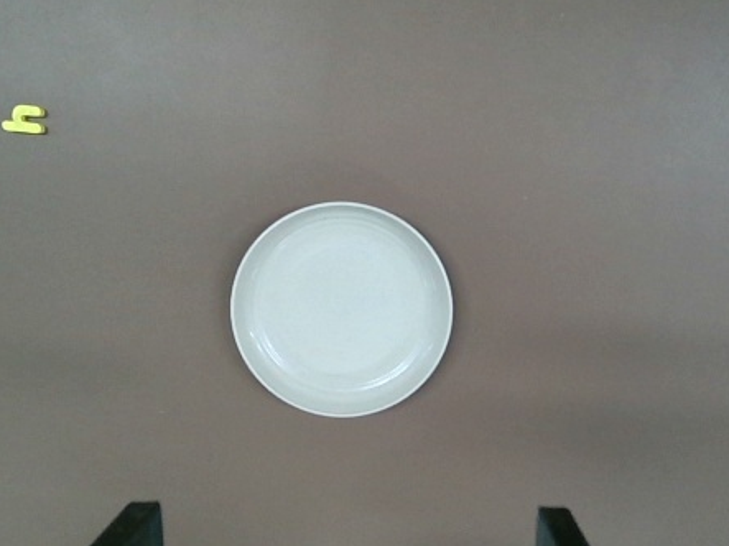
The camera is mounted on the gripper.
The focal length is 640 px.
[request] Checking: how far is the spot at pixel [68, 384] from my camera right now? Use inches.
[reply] 24.5 in
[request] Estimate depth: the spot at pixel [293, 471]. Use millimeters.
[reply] 627 mm
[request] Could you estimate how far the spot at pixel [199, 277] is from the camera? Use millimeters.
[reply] 598 mm
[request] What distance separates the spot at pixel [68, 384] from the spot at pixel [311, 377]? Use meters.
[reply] 0.236 m
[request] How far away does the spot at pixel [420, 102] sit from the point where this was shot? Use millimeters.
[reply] 561 mm
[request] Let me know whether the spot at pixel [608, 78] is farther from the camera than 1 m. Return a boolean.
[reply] false
